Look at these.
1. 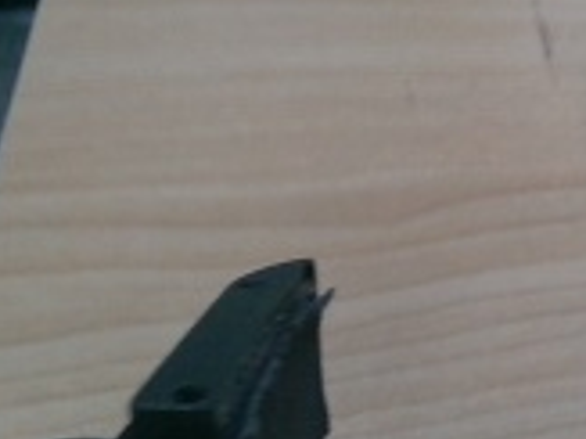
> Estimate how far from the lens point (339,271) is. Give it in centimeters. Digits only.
18.1
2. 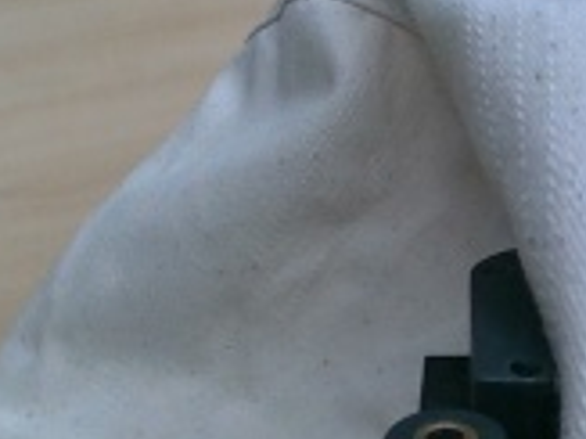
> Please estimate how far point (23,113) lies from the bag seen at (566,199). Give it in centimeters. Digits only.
28.0
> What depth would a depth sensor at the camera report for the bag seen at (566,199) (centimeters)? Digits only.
8.6
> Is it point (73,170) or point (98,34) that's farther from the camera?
point (98,34)
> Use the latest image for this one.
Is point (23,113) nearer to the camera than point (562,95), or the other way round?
point (562,95)
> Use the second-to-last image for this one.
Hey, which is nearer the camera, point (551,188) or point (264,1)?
point (551,188)
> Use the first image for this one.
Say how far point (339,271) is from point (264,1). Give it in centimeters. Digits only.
10.7
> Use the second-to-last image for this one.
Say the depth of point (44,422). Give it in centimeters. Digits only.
16.6
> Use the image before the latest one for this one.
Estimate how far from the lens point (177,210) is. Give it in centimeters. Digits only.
19.8
